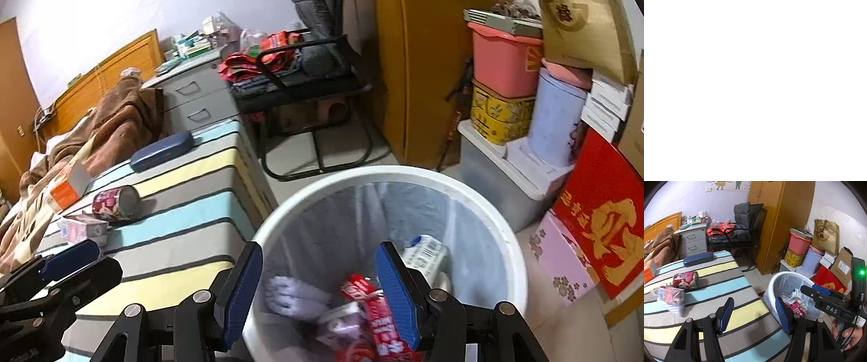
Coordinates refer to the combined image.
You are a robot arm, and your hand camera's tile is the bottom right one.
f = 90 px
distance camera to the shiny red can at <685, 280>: 0.180 m
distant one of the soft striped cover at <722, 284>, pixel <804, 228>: Pixel <804, 228>
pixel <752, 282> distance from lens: 0.982 m
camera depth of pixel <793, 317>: 0.071 m
